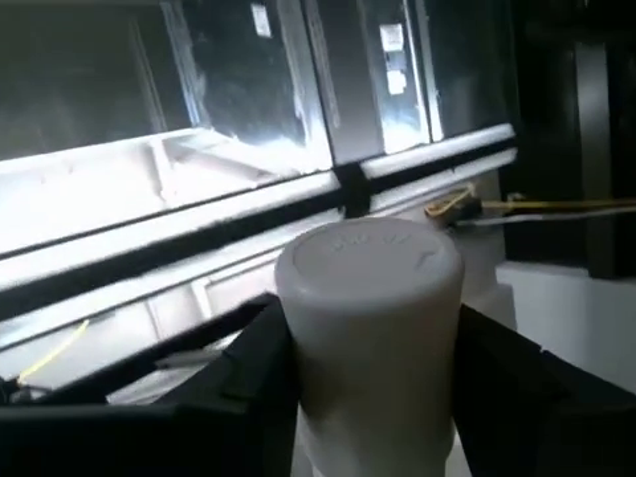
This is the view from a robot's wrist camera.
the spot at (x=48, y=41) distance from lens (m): 1.03
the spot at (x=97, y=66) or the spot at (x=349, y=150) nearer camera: spot at (x=97, y=66)
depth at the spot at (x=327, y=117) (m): 1.67
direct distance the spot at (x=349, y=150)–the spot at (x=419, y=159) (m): 0.29
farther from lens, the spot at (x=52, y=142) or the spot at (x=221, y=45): spot at (x=221, y=45)
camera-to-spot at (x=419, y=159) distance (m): 1.66
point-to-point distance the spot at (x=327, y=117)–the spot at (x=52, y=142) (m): 0.95
